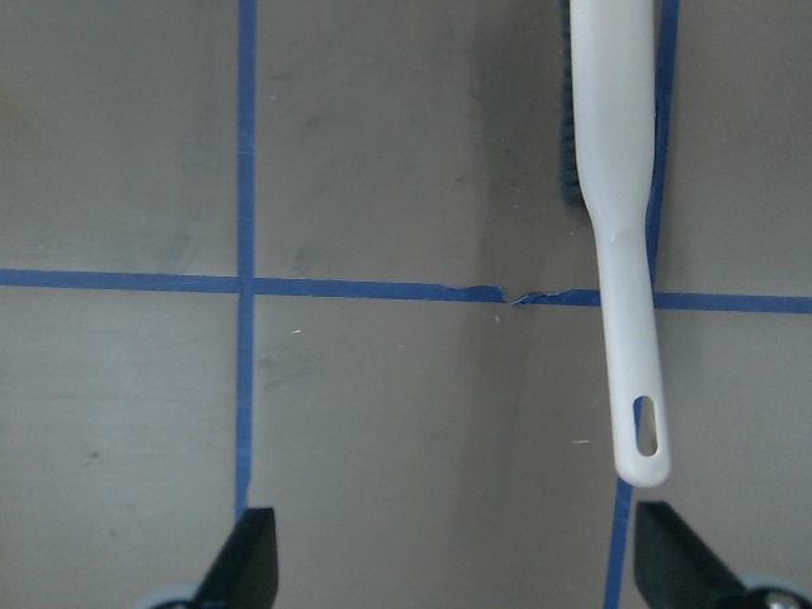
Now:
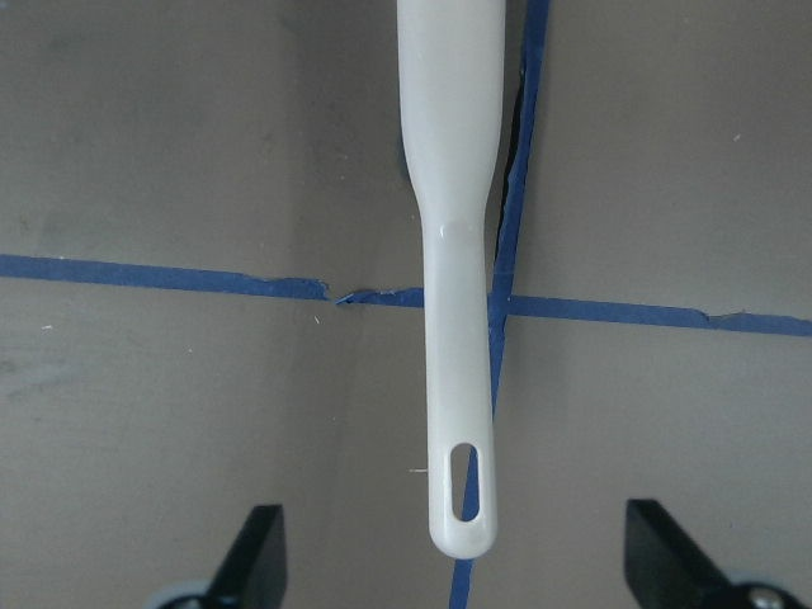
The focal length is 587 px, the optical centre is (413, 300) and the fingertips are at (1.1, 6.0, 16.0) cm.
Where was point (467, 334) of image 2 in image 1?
[638, 314]
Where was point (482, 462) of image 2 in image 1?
[658, 411]
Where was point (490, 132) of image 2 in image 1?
[647, 163]
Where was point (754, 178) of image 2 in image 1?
out of view
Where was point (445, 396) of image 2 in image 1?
[624, 361]
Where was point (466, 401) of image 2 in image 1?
[642, 365]
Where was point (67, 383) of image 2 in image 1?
[309, 374]
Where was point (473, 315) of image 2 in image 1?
[642, 299]
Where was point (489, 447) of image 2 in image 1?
[661, 400]
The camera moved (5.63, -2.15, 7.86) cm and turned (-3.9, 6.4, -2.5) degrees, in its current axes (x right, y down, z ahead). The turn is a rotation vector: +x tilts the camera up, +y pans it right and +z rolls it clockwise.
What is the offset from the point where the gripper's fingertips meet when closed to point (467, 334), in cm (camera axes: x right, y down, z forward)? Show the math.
Same point in image 1: (638, 314)
Lens distortion: small
With the camera's turn undone = (638, 314) rotated by (3.9, -6.4, 2.5) degrees = (566, 282)
Shift in x = 566 − 467 = 99 px
Pixels from centre = 566 − 413 = 153 px
Depth = (focal length × move right − pixels from centre × move ahead) / shift = (587 × 5.63 − 153 × 7.86) / 99 = (3304.81 − 1202.58) / 99 = 2102.23 / 99 = 21.2 cm
Right of the camera = (x − centre x) × depth / focal length = (467 − 413) × 21.2 / 587 = 2.0 cm
Down from the camera = (y − centre y) × depth / focal length = (334 − 300) × 21.2 / 587 = 1.2 cm
From the fingertips = (right, down, depth) − fingertips = (2.0, 1.2, 21.2) − (1.1, 6.0, 16.0) = (0.9, -4.8, 5.2) cm
Between the fingers? no
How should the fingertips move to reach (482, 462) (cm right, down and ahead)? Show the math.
Same point in image 1: (658, 411)
Lens distortion: small
With the camera's turn undone = (658, 411) rotated by (3.9, -6.4, 2.5) degrees = (578, 375)
Shift in x = 578 − 482 = 96 px
Pixels from centre = 578 − 413 = 165 px
Depth = (focal length × move right − pixels from centre × move ahead) / shift = (587 × 5.63 − 165 × 7.86) / 96 = (3304.81 − 1296.9) / 96 = 2007.91 / 96 = 20.9 cm
Right of the camera = (x − centre x) × depth / focal length = (482 − 413) × 20.9 / 587 = 2.5 cm
Down from the camera = (y − centre y) × depth / focal length = (462 − 300) × 20.9 / 587 = 5.8 cm
From the fingertips = (right, down, depth) − fingertips = (2.5, 5.8, 20.9) − (1.1, 6.0, 16.0) = (1.4, -0.2, 4.9) cm
Between the fingers? no
